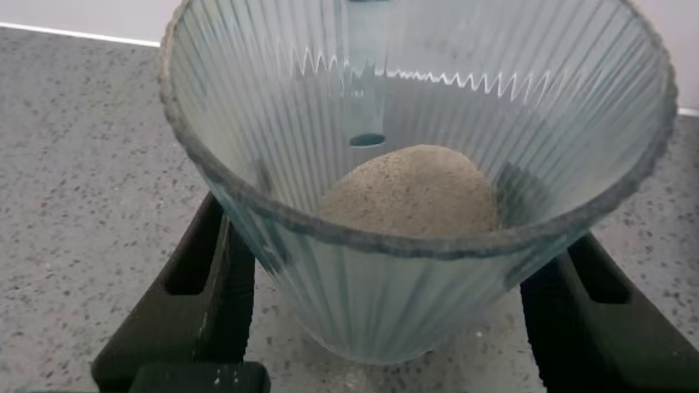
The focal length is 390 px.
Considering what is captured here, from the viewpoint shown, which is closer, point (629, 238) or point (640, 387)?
point (640, 387)

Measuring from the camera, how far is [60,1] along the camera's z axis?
0.998ft

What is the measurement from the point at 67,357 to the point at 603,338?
224 millimetres

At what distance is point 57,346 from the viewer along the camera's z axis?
0.626 ft

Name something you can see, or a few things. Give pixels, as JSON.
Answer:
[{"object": "cup", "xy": [379, 297]}]

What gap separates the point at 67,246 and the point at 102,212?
0.086 ft

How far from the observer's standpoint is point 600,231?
202 mm

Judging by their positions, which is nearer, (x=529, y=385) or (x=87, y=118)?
(x=529, y=385)

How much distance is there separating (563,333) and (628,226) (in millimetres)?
157

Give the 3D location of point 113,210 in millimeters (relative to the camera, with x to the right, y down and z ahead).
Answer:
(-142, 9, 231)

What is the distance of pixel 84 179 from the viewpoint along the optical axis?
0.245m

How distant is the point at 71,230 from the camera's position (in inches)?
8.91

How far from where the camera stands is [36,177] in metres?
0.250

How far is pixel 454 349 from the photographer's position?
177 mm

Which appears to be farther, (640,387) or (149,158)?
(149,158)

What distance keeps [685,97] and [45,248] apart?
39.1 cm

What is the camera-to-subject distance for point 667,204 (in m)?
0.207

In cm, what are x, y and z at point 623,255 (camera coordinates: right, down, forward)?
(13.8, 3.0, 19.4)
